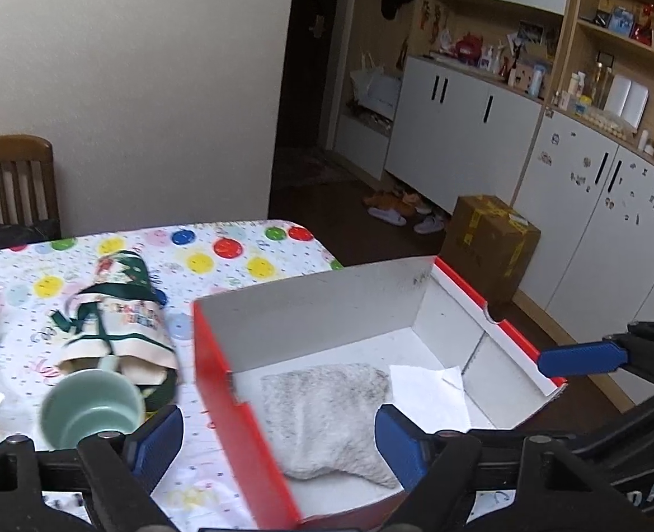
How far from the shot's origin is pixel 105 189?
3.789 ft

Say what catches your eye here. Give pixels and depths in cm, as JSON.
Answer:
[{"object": "plain off-white wall", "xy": [88, 50], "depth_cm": 90.5}]

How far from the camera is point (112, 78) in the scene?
987mm

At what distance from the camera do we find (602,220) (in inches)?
59.39

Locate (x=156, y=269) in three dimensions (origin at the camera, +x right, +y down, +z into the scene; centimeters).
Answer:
(-22.8, 0.2, 53.0)

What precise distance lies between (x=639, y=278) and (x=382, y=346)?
5.021 ft

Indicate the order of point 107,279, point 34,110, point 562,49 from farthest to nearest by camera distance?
point 562,49
point 34,110
point 107,279

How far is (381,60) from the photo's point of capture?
110.94 inches

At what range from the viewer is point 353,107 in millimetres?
2967

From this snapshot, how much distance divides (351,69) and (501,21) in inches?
47.49

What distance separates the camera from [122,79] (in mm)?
1007

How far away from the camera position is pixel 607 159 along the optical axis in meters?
1.440

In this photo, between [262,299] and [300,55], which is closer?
[262,299]

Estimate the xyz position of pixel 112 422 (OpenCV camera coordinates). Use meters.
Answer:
(-0.184, 0.133, 0.309)

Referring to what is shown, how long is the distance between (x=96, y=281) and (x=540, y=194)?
6.148ft

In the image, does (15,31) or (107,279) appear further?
(15,31)

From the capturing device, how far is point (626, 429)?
0.361 feet

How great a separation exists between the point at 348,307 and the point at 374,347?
0.236 ft
